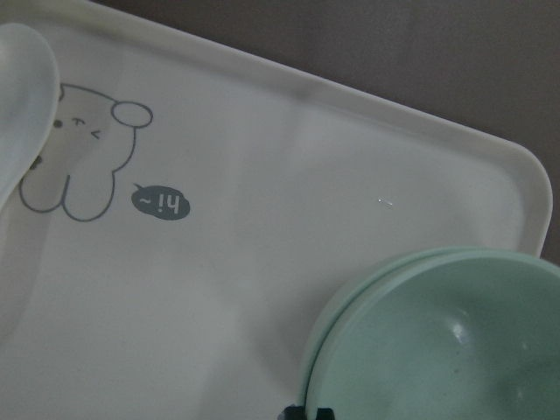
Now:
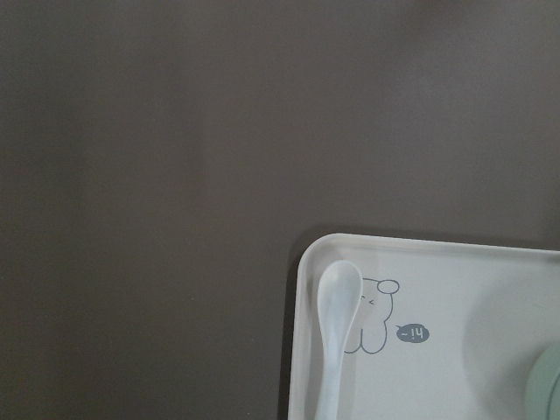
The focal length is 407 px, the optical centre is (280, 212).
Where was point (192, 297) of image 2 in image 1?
out of view
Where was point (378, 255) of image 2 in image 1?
[124, 54]
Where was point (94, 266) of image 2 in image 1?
out of view
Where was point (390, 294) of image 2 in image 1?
[134, 128]
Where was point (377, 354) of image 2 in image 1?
[90, 225]
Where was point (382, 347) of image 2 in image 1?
[101, 215]
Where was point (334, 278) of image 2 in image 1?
[6, 60]
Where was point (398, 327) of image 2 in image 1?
[137, 187]
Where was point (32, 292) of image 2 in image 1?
out of view
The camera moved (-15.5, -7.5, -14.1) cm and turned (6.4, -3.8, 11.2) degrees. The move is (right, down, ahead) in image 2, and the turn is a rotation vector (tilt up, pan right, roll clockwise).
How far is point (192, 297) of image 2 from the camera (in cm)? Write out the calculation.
Match in image 1: out of view, so can't triangulate
Depth ~ 33.0 cm
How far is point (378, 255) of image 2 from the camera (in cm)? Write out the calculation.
Match in image 1: (124, 54)
Lens distortion: small
With the camera's turn undone = (124, 54) rotated by (-6.4, 3.8, -11.2) degrees = (137, 136)
Disparity in x = 137 - 378 = -241 px
Pixels from centre = 137 - 280 = -143 px
Depth = (focal length * move right - pixels from centre * move ahead) / disparity = (407 * (-15.5) - (-143) * (-14.1)) / (-241) = (-6308.5 - 2016.3) / (-241) = -8324.8 / (-241) = 34.5 cm
